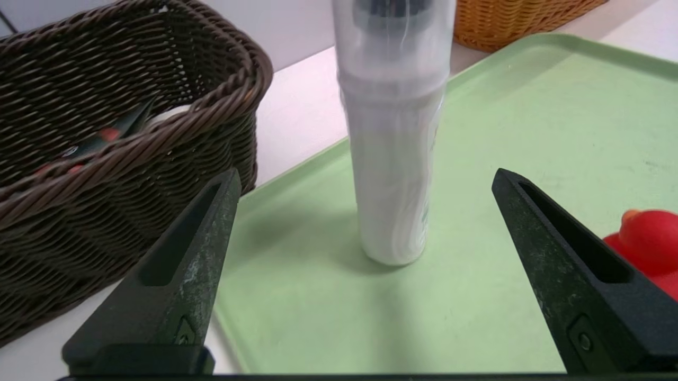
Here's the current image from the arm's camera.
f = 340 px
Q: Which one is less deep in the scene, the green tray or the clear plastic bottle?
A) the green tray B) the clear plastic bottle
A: B
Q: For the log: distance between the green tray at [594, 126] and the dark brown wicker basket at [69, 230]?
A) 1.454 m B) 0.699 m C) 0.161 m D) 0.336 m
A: D
